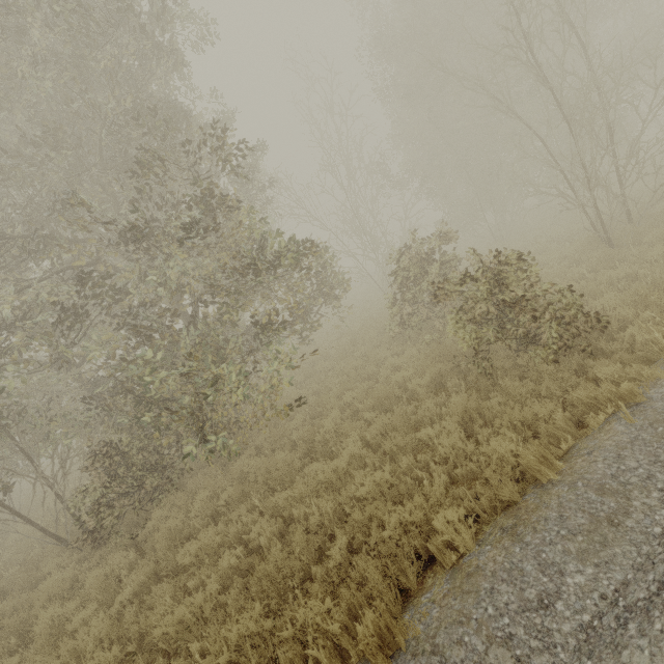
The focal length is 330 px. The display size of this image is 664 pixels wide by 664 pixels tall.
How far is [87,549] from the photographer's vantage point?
816 cm

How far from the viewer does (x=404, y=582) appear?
3.89 meters

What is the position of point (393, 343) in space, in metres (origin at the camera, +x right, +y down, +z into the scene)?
(2.16, 0.42, 11.63)

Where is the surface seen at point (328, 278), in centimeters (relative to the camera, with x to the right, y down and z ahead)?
(-14, -202, 1252)

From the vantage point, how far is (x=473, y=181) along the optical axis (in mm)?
18000

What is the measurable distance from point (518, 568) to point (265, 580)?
3022 millimetres

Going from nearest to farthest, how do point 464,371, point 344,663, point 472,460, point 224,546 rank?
1. point 344,663
2. point 472,460
3. point 224,546
4. point 464,371

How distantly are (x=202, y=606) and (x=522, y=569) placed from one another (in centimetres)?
429

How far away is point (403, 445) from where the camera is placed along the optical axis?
5.93 m

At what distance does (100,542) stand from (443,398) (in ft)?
28.7

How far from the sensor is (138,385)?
844cm

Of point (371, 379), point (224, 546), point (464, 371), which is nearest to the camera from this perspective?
point (224, 546)

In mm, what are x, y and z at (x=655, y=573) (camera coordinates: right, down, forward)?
(2432, 1815, 2498)

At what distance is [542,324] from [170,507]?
9108mm

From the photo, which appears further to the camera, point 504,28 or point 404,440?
point 504,28

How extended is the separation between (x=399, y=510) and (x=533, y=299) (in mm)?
4504

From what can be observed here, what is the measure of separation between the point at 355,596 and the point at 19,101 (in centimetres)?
1274

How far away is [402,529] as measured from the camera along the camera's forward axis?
4277 mm

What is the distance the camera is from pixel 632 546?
2.78m

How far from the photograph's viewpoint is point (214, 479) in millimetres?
8695

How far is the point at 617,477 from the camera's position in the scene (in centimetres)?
334

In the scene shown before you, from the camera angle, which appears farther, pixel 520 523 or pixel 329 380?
pixel 329 380

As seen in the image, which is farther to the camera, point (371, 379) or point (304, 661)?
point (371, 379)
